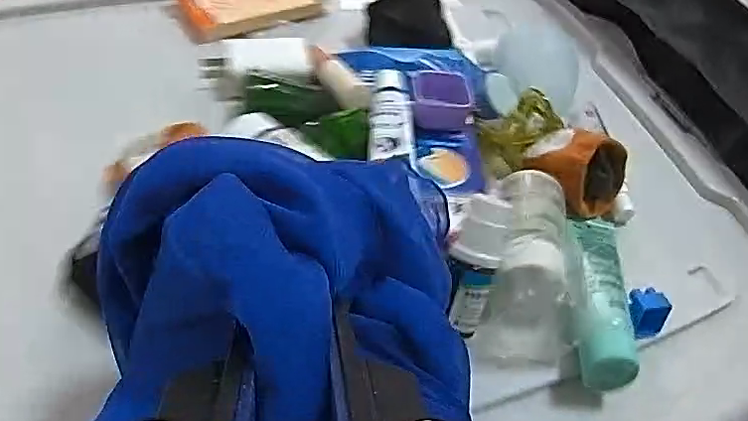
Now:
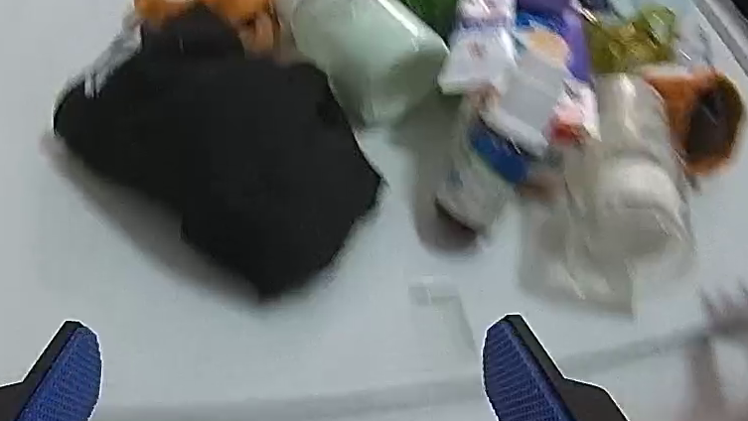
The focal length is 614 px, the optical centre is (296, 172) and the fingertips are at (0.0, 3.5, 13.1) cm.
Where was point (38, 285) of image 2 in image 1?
[71, 406]
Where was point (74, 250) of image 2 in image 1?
[96, 380]
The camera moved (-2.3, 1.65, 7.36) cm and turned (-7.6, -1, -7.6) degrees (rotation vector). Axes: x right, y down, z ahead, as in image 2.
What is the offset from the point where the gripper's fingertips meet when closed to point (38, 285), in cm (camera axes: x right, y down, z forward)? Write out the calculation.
Match in image 1: (71, 406)
Lens distortion: too large to triangulate
Depth ~ 17.4 cm
Right of the camera ~ -7.9 cm
Down from the camera ~ 3.5 cm
From the fingertips = (right, down, depth) - fingertips = (-7.9, 3.5, 17.4) - (0.0, 3.5, 13.1) = (-7.9, 0.0, 4.3) cm
Is that point where the fingertips would close? no
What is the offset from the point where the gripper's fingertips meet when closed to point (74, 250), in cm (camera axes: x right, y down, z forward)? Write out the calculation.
Match in image 1: (96, 380)
Lens distortion: too large to triangulate
Depth ~ 18.4 cm
Right of the camera ~ -7.0 cm
Down from the camera ~ 2.5 cm
From the fingertips = (right, down, depth) - fingertips = (-7.0, 2.5, 18.4) - (0.0, 3.5, 13.1) = (-7.0, -1.0, 5.3) cm
Is that point where the fingertips would close? no
